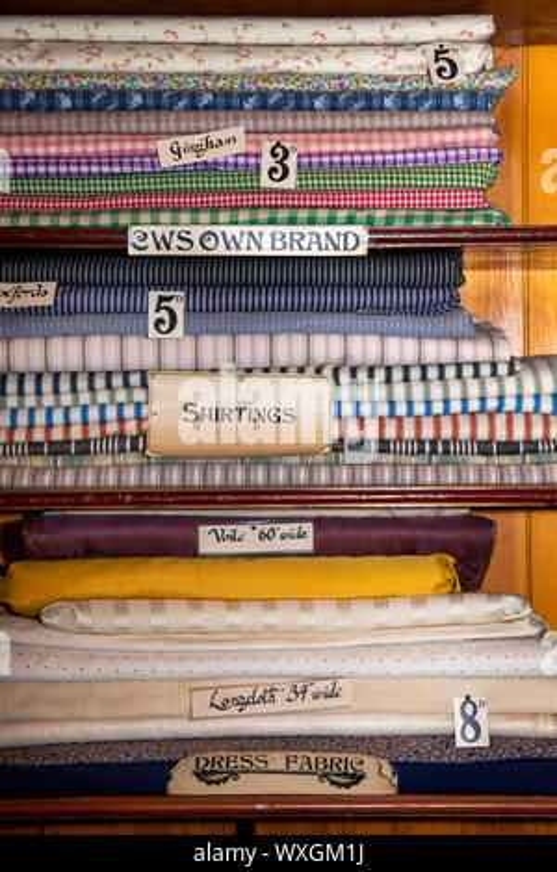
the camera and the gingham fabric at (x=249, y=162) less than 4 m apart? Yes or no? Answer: yes
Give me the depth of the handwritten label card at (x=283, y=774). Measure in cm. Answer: approx. 182.0 cm
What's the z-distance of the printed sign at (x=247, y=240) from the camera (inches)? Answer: approx. 73.3 in
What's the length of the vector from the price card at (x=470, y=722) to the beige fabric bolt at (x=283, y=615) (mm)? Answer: approx. 303 mm
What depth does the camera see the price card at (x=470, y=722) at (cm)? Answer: approx. 185.4 cm
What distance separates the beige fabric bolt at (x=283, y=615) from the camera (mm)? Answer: approx. 1906 mm
